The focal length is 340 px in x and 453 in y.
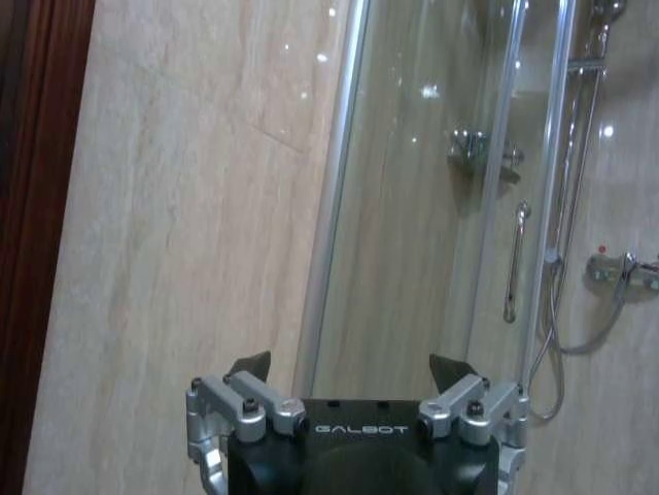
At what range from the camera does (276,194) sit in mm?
743

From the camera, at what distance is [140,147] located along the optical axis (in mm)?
541

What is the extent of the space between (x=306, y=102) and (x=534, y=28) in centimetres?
46.0

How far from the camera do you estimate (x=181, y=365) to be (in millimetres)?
627

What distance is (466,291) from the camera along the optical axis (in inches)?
23.62

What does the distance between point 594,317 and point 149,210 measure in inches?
51.47

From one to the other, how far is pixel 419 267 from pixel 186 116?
0.452 metres

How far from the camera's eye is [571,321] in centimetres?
113.2

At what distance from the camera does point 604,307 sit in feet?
3.562

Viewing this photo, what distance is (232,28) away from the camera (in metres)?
0.631

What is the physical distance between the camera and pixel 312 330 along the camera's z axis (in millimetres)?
821

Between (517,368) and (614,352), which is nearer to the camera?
(517,368)

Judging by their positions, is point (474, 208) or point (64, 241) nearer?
point (64, 241)

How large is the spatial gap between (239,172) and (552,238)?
1.081 metres

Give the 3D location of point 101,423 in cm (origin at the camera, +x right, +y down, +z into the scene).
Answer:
(-37.6, 20.8, 53.9)

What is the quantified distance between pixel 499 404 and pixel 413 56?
0.726 metres

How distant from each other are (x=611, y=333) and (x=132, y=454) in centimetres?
133.5

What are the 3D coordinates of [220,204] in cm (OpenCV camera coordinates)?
(-21.8, -7.0, 65.0)

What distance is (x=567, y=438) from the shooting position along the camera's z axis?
1.079m

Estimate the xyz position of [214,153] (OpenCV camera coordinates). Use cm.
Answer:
(-22.4, -14.1, 63.1)

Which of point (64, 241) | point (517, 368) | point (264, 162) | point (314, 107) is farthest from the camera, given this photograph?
point (314, 107)

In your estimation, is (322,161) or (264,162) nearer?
(264,162)

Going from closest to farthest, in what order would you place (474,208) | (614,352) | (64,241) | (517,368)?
(64,241) < (517,368) < (474,208) < (614,352)
